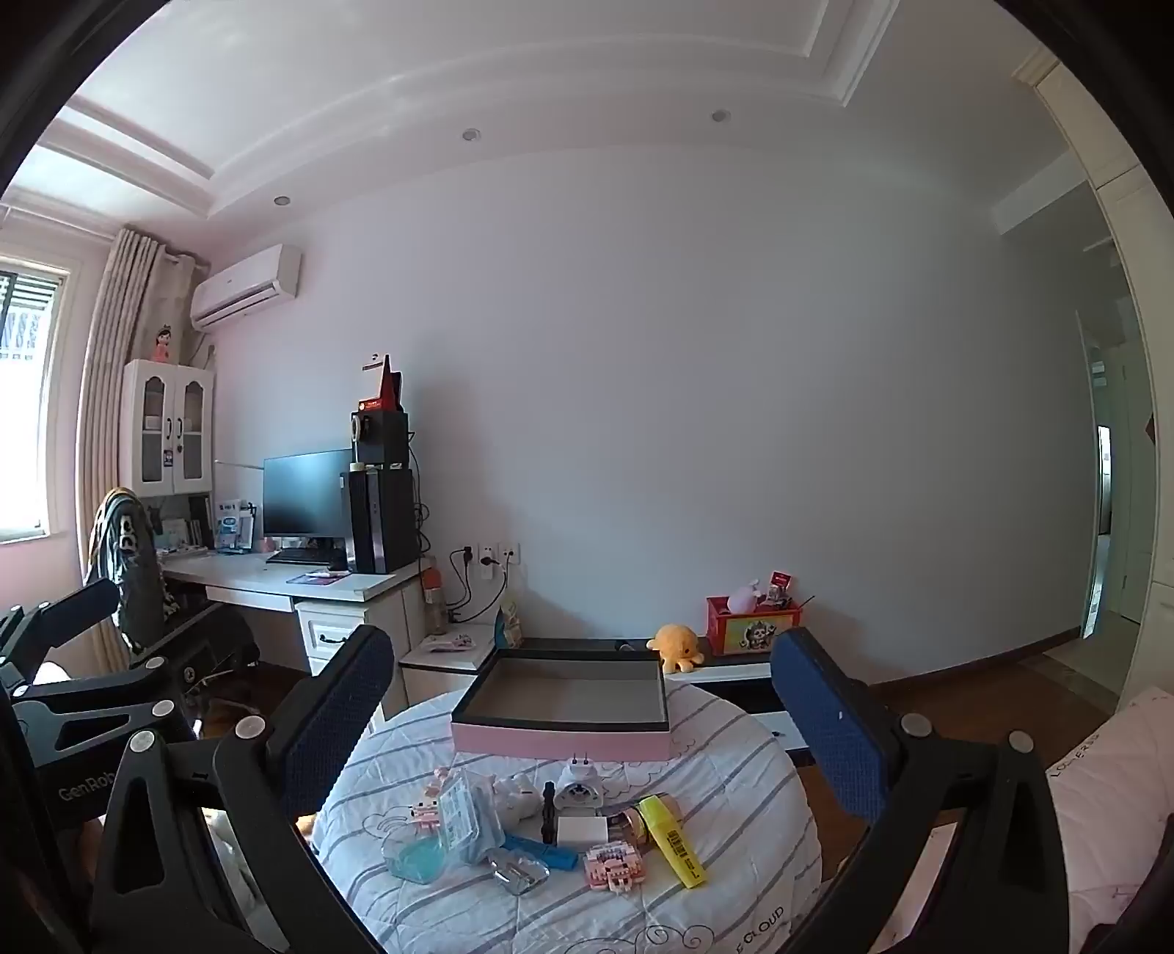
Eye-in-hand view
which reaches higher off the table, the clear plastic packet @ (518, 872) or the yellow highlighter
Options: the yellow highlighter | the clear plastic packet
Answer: the yellow highlighter
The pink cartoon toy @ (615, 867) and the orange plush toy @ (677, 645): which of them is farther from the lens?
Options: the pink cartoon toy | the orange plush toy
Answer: the orange plush toy
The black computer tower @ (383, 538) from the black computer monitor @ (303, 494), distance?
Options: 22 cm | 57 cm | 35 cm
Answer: 57 cm
